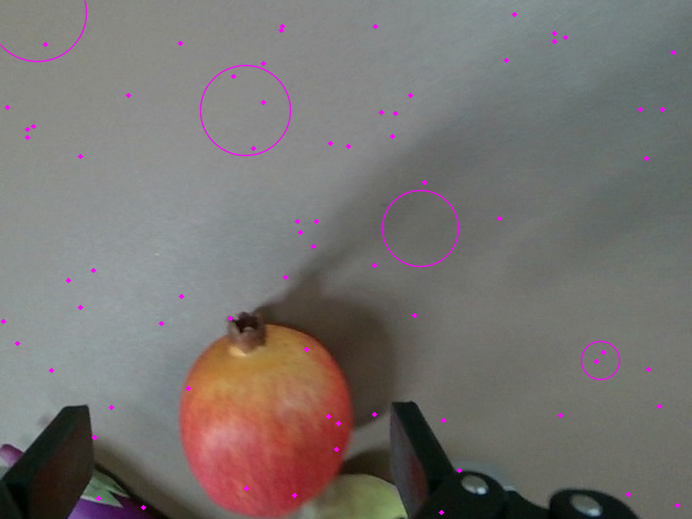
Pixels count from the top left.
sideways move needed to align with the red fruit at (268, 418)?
0.3 in to the right
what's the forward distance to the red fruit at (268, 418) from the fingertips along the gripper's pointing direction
about 0.7 in
